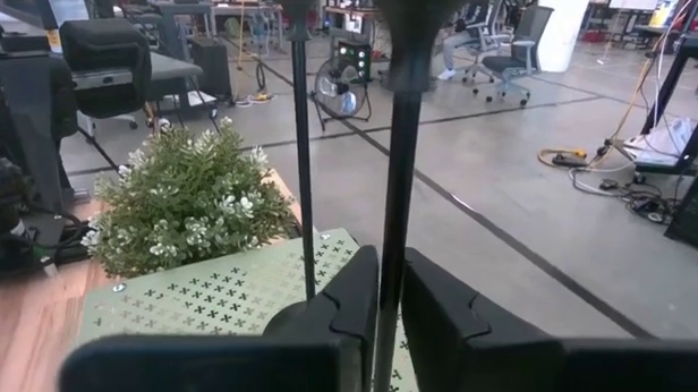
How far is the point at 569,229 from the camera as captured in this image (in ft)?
6.83

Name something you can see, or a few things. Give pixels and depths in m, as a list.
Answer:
- small green potted plant (190, 209): 0.327 m

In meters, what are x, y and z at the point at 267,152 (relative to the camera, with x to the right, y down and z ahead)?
(-0.621, -0.335, 2.844)

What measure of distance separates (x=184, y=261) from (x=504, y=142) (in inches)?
129.92

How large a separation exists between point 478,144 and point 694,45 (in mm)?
1433

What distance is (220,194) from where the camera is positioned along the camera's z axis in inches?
12.83

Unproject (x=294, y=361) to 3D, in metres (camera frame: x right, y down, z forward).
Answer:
(-0.005, 0.016, 0.036)

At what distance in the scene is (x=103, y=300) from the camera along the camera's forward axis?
0.27m

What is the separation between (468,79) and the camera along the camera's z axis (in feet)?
16.00

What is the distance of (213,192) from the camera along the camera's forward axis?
32.9 cm

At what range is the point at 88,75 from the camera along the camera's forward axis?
0.22 meters

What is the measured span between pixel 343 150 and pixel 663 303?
7.063ft

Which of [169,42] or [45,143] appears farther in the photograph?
[169,42]

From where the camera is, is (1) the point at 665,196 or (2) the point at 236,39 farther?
(2) the point at 236,39

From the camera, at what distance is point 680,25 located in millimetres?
2290

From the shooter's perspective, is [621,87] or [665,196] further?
[621,87]

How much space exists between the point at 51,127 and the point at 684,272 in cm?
244.7

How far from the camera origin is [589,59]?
565.3 centimetres
